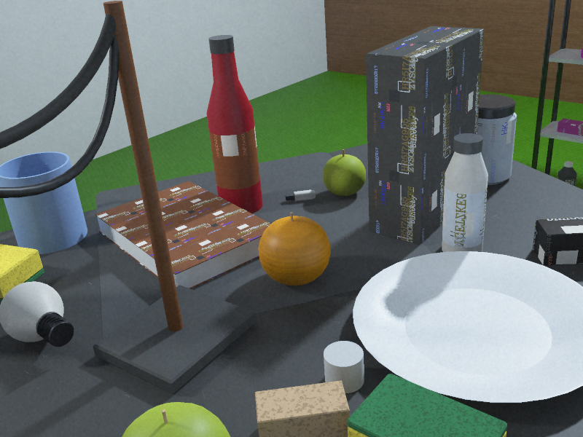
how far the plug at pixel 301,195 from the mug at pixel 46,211 331 mm
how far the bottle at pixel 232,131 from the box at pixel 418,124 241 mm
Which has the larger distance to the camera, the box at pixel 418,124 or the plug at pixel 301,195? the plug
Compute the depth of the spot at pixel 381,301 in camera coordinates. 619 mm
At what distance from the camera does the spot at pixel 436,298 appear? 634 mm
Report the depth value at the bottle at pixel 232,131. 789 mm
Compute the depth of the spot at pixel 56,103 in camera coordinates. 442 mm
